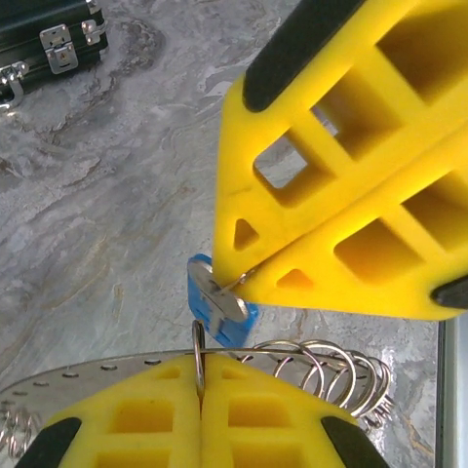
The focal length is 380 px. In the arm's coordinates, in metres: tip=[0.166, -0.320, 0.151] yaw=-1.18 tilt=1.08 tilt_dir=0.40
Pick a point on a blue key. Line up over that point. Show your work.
Blue key: at (217, 314)
Going straight down, the gripper lands at: (204, 452)
Error right in the image: about 0.005 m
Error up in the image: about 0.017 m
Image right, in the arm's axes = (cos(yaw), sin(yaw)) = (cos(-1.18), sin(-1.18)) = (0.381, -0.925)
Image up, in the arm's axes = (-sin(yaw), cos(yaw)) = (0.925, 0.381)
Move = error right * image right + error up * image up = 0.005 * (0.381, -0.925) + 0.017 * (0.925, 0.381) = (0.018, 0.002) m
New position = tip + move = (0.166, -0.320) + (0.018, 0.002) = (0.184, -0.318) m
Distance to move = sqrt(0.018^2 + 0.002^2) = 0.018 m
Lined up to begin with (within 0.02 m)? 0.018 < 0.02, so yes
